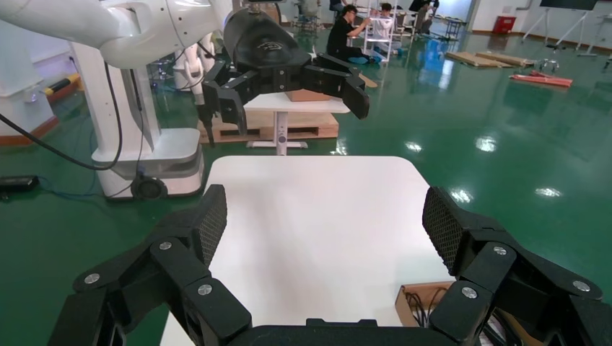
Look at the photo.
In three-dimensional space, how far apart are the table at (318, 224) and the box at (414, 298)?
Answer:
approximately 25.0 cm
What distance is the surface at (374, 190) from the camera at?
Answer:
approximately 76.2 cm
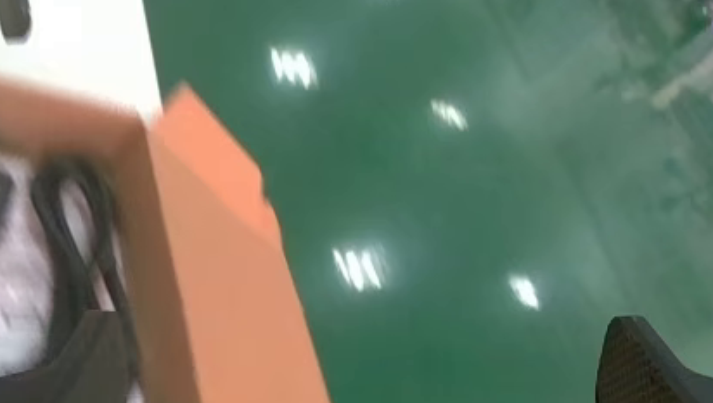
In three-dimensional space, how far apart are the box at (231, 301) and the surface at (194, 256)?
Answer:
approximately 3.9 cm
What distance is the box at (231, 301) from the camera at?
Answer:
approximately 44.2 cm
